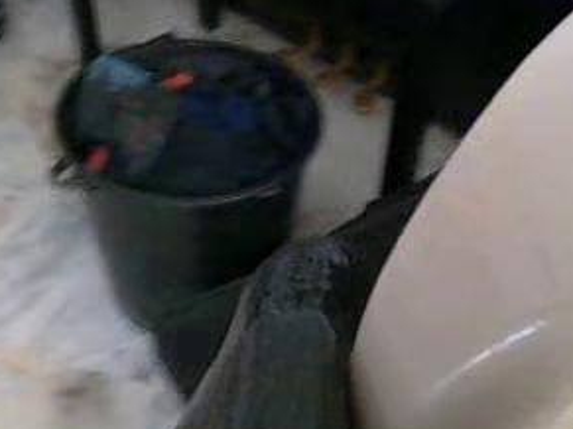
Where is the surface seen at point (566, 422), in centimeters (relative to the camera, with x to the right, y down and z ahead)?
(2.2, 1.6, 6.0)

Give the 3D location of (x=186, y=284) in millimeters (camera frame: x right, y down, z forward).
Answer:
(-106, 75, 863)

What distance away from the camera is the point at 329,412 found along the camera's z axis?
61 mm

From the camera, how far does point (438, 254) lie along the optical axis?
6.3 centimetres

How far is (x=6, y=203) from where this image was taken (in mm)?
1111

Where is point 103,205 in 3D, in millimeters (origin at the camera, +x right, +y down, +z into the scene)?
(-184, -9, 814)

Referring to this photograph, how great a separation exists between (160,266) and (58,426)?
0.700 ft

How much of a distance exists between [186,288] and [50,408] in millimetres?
206

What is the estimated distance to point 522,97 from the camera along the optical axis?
0.203 ft

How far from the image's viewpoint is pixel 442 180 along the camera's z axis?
0.217ft

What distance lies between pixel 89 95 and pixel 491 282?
0.852 metres

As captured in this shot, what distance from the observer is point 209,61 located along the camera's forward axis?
889mm

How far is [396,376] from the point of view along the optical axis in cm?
6.4

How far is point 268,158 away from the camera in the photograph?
33.20 inches

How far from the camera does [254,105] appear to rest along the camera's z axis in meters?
0.865
